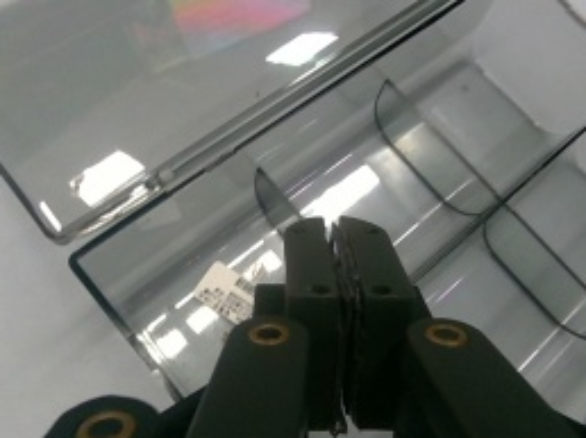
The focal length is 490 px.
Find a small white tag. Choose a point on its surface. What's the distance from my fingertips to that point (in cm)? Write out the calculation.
Where the fingertips would meet: at (319, 251), depth ≈ 10.8 cm
Small white tag: at (225, 291), depth ≈ 16.6 cm
Forward = object depth - fingertip depth = 16.6 - 10.8 = 5.8 cm
Right of the fingertips ≈ -2.9 cm
Down from the fingertips ≈ 1.1 cm
Total distance = sqrt(forward^2 + right^2 + down^2) = sqrt(5.8^2 + (-2.9)^2 + 1.1^2) = 6.6 cm
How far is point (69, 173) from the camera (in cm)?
17.2
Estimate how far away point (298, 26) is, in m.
0.205
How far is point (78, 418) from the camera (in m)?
0.062
